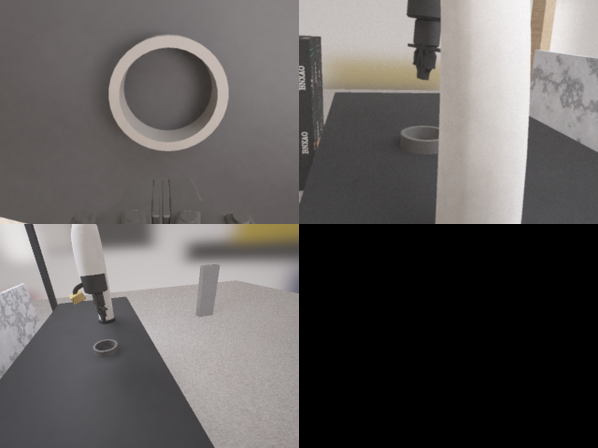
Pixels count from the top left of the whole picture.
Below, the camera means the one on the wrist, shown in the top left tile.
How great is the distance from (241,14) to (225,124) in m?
0.09

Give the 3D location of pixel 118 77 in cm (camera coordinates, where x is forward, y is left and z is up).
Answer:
(18.5, 2.3, 2.6)

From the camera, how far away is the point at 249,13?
187 millimetres

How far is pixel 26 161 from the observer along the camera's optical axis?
243 mm

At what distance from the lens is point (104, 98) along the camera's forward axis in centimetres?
21.7

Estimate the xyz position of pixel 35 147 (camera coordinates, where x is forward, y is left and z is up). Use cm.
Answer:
(23.7, 10.9, -3.4)

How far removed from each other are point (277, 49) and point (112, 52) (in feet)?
0.44

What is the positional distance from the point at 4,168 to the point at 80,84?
0.12 m

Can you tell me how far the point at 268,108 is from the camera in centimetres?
21.2

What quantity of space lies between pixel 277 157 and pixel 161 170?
11.0cm

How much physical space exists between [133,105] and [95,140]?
2.02 inches

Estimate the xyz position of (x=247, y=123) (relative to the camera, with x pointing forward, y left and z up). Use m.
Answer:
(0.218, -0.087, -0.011)

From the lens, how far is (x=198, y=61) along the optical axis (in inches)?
7.93

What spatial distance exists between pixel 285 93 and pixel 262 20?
64mm

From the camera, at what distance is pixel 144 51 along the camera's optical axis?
0.582 ft

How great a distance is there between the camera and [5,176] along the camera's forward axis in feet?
0.82

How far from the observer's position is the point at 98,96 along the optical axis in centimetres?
21.6

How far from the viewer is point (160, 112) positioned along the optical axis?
0.22 meters
